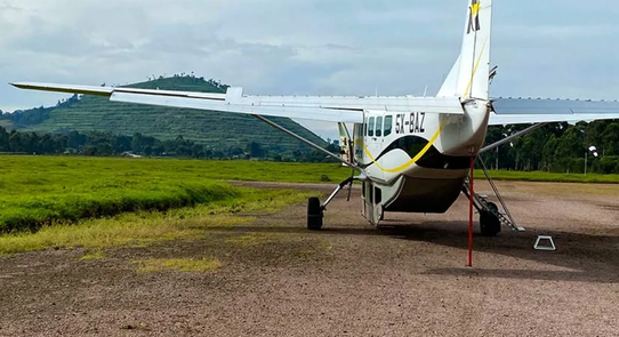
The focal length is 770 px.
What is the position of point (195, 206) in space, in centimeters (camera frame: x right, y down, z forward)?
(-422, 140, 2837)

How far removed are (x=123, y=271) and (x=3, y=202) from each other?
1047 centimetres

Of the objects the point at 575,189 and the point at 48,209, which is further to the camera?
the point at 575,189

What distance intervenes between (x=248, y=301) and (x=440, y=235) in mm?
9565

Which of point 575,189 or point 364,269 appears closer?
point 364,269

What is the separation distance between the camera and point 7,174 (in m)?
37.2

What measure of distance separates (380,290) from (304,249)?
4524 mm

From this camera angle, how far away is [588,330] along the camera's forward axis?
8121 millimetres

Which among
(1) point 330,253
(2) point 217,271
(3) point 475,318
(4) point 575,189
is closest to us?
(3) point 475,318

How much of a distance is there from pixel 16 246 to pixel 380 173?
7.94 m

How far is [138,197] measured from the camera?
25.6 metres

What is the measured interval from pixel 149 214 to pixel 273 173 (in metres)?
45.7

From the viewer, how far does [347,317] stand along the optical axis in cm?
854

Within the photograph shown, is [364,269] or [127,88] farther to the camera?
[127,88]

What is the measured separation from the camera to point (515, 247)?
631 inches

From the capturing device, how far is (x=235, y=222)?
20.8m

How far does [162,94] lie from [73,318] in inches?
400

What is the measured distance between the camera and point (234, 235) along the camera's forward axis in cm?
1706

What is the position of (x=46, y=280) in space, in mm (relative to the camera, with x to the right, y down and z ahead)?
(-3729, 1589, 10729)

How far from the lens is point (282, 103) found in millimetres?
15683

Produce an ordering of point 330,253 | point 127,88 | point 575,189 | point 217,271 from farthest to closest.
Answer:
point 575,189, point 127,88, point 330,253, point 217,271

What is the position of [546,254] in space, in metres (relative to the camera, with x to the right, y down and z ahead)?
(4.46, 1.61, 14.91)

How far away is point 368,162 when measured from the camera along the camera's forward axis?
735 inches
